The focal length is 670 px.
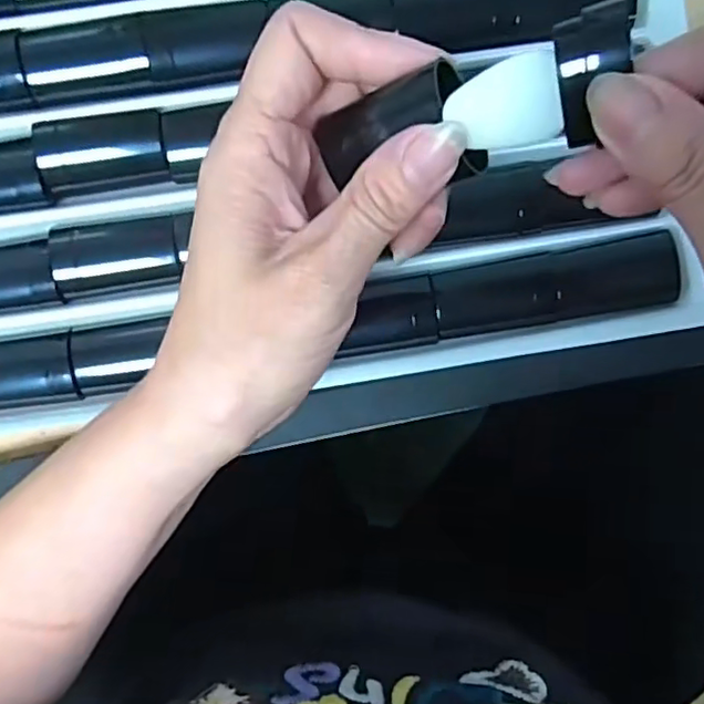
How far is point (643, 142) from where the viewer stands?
0.17m

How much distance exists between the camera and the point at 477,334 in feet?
1.06

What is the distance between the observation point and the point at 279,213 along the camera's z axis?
20.2 cm

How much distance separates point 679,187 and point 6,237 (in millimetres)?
291

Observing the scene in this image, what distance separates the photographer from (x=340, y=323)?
202 millimetres

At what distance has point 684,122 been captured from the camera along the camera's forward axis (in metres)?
0.16

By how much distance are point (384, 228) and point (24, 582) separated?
17.5cm

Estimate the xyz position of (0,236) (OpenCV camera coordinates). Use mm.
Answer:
(-165, -52, 327)

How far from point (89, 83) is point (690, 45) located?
0.890 feet

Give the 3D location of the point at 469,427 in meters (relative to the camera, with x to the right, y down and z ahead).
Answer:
(0.091, 0.062, 0.513)

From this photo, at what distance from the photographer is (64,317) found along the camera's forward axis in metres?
0.33

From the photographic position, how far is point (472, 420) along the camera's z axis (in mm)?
512

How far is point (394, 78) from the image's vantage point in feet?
0.67

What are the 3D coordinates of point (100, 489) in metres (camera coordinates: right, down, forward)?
(-0.083, 0.047, 0.221)

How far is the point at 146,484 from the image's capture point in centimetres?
21.8
